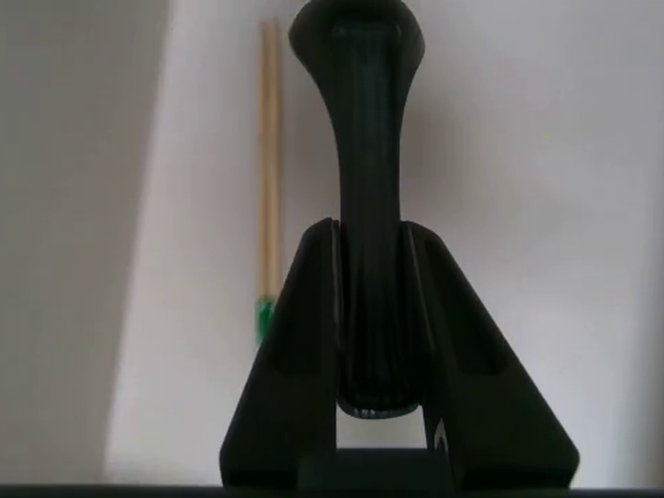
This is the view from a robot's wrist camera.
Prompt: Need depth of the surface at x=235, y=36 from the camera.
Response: 285 mm

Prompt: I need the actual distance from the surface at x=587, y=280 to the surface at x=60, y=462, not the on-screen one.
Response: 326 mm

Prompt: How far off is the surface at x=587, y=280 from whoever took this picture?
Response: 273 mm

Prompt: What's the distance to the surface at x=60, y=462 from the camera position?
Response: 255 mm

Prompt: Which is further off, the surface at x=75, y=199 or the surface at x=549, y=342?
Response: The surface at x=549, y=342

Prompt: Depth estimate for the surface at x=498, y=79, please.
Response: 267 mm

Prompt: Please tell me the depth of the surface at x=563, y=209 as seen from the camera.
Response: 273 mm

